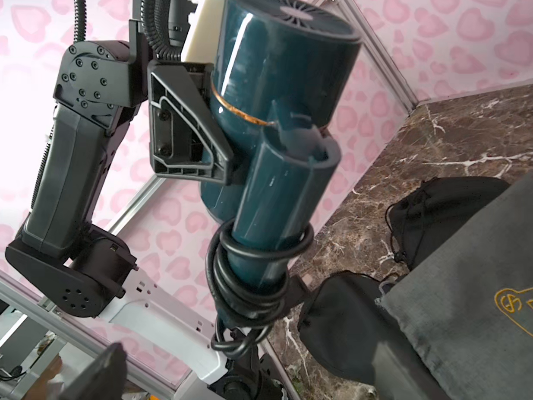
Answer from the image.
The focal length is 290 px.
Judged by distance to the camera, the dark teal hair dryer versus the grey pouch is closer.
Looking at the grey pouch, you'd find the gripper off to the left in this shot.
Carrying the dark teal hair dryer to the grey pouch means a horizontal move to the right in the frame.
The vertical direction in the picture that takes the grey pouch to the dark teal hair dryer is up.
